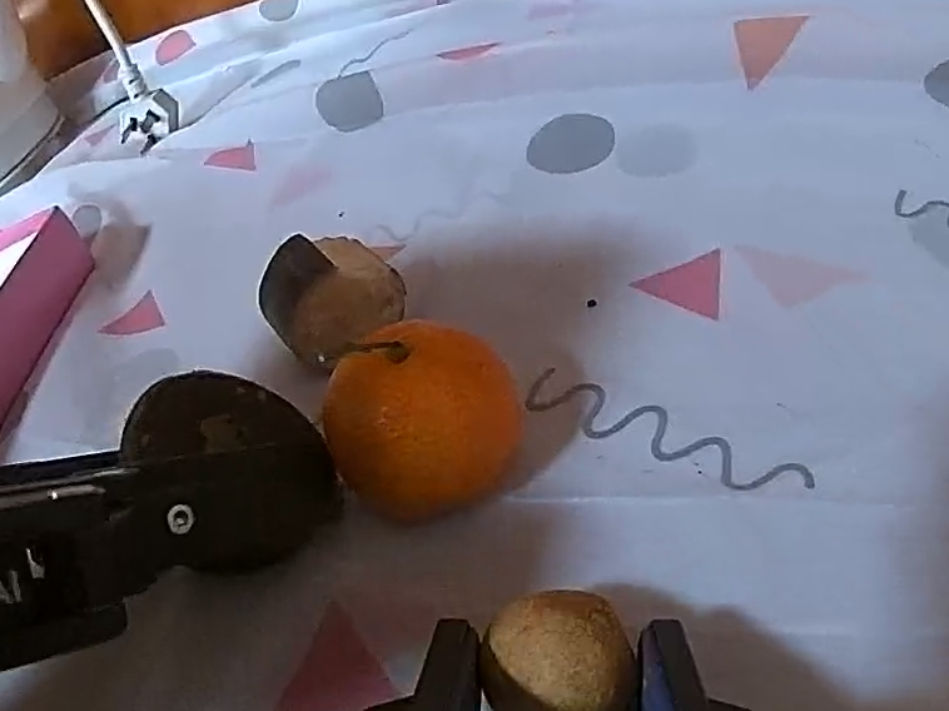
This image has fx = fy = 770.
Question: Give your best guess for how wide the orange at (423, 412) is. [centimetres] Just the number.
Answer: 3.9

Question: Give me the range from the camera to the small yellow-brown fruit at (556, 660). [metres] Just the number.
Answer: 0.109

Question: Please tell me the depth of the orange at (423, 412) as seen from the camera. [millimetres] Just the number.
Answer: 143

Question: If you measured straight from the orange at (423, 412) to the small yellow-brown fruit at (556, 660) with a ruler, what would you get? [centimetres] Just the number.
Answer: 5.6

